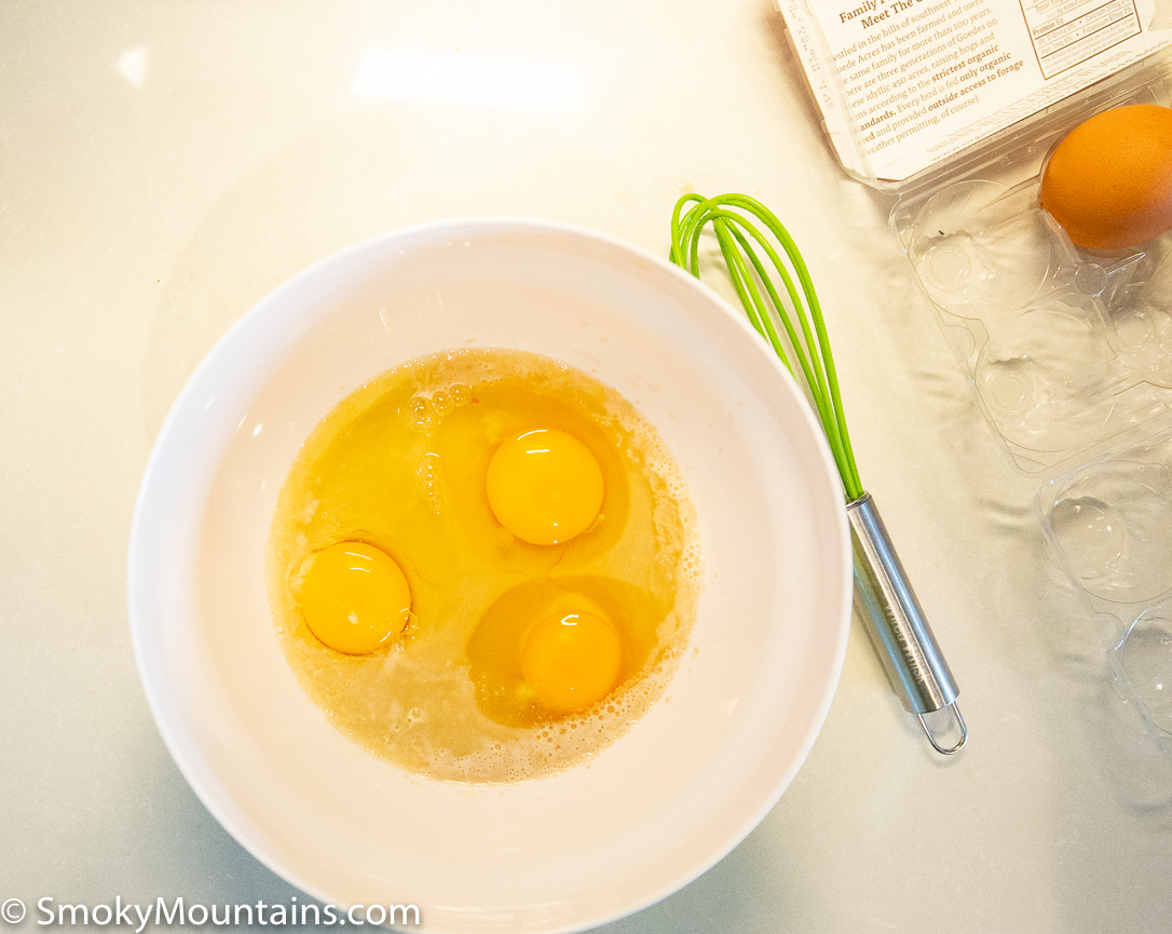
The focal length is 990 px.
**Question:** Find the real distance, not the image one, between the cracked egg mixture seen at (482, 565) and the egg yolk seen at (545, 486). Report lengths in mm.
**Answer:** It comes to 38 millimeters.

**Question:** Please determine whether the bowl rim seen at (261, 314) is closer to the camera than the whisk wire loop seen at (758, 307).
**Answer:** yes

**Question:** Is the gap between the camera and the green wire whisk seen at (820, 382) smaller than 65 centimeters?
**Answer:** yes

